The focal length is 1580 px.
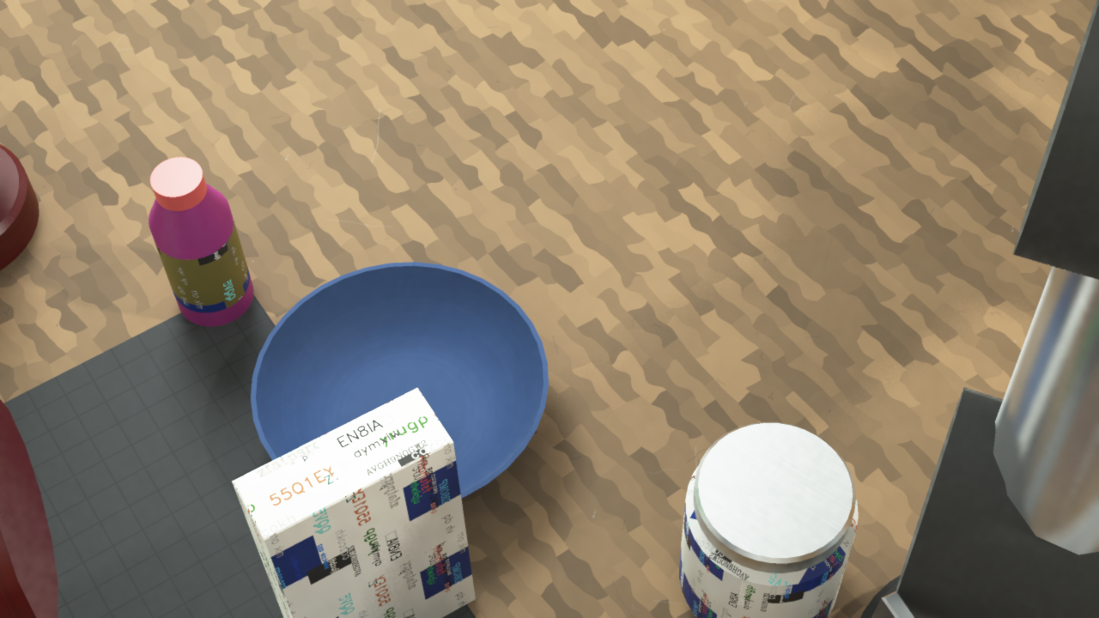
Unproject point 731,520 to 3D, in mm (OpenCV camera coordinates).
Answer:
(92, 106, 792)

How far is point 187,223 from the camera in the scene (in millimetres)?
921

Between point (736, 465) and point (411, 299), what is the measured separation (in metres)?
0.26

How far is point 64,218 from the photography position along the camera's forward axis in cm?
104.9

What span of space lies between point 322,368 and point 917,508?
0.36m

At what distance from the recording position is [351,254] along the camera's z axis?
1026mm

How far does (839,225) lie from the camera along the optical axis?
103.1cm

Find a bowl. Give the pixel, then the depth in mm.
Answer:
[399,352], 975 mm

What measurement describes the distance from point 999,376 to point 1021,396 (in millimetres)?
338

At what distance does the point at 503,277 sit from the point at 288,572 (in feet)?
1.04

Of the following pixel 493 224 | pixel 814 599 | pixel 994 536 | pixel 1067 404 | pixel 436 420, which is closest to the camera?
pixel 1067 404

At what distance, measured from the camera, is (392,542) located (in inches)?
30.74

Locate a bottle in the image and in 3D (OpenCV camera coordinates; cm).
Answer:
(198,245), at (-20.7, -3.8, 92.9)

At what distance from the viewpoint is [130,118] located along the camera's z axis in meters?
1.10

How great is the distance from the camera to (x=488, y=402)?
95.0 centimetres

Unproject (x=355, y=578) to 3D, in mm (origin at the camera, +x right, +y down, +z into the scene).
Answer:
(-97, 135, 787)

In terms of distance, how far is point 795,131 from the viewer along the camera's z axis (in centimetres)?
107.9

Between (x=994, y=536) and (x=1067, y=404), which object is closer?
(x=1067, y=404)

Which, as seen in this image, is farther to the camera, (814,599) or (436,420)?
(814,599)
